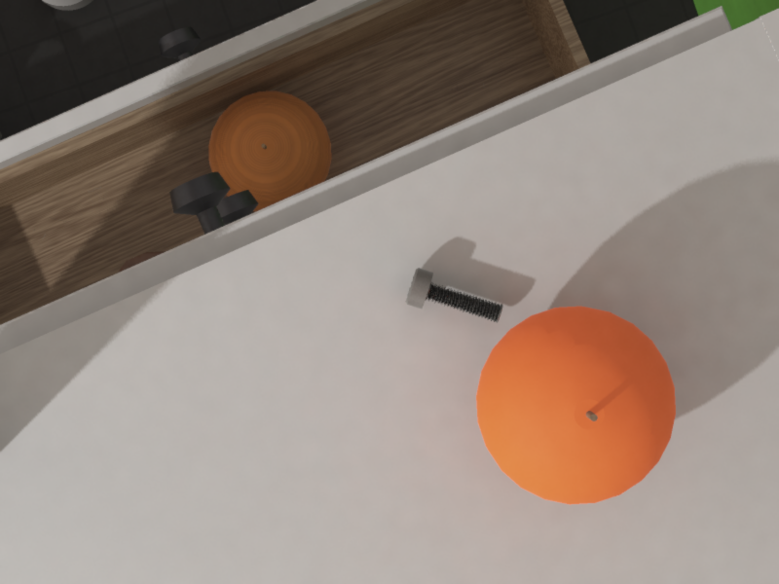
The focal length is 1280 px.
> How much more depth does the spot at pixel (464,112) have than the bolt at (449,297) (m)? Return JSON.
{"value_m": 0.381}
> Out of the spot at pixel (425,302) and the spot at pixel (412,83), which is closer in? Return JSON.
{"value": "spot at pixel (425,302)"}
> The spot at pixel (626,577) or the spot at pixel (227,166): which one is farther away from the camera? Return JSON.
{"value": "spot at pixel (227,166)"}
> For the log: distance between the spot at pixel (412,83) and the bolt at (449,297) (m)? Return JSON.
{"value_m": 0.408}
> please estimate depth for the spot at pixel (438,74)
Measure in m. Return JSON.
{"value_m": 0.880}
